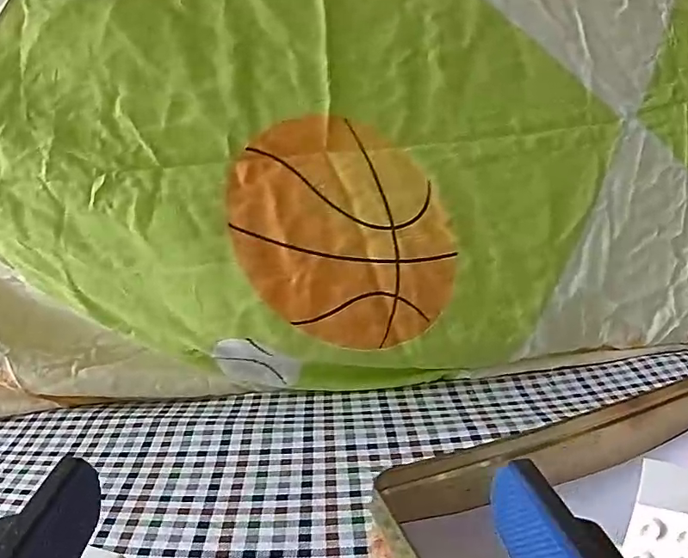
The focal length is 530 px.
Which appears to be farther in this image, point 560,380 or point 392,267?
point 560,380

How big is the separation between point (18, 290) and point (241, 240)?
0.178m

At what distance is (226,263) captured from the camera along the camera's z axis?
343 mm

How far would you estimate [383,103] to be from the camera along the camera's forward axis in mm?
339

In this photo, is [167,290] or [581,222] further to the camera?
[581,222]

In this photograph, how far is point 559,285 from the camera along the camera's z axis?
39.1 cm

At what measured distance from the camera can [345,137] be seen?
340 millimetres

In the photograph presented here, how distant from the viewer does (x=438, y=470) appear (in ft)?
0.747

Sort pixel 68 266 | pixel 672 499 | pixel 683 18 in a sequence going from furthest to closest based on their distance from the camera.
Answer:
pixel 683 18, pixel 68 266, pixel 672 499

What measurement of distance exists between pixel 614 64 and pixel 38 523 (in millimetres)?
453

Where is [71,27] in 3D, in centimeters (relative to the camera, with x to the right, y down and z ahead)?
(-17.4, -17.1, 28.8)

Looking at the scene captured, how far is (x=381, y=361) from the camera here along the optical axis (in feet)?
1.277

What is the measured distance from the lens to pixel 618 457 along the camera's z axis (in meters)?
0.272

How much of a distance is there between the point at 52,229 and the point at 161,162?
92 mm

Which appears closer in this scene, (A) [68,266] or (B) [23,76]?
(B) [23,76]

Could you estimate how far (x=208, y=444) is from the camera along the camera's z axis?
34.0cm

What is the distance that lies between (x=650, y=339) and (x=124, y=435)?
45.3 cm

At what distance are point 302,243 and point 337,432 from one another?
0.131 m

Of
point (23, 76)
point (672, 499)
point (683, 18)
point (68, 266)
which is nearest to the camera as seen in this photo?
point (672, 499)

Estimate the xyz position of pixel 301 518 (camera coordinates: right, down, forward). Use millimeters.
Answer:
(-21, 130, 266)

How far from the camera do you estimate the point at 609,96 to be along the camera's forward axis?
36.7 centimetres

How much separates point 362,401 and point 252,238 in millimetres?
154

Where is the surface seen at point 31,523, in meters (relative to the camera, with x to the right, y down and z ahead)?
(-0.055, 0.043, 0.075)
